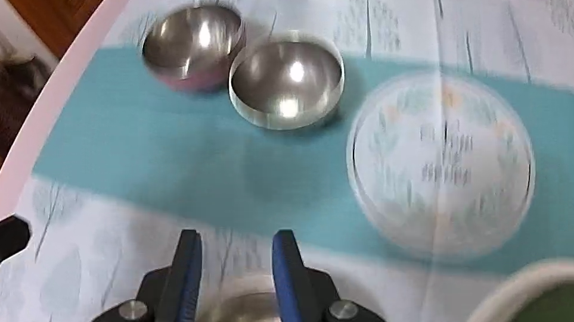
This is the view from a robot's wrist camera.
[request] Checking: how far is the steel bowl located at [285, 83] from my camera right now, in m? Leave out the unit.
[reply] 0.36
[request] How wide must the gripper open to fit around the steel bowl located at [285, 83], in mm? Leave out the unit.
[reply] 110
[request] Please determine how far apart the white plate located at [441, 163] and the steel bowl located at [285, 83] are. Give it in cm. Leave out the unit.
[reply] 18
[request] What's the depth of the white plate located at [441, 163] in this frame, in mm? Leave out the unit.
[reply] 308
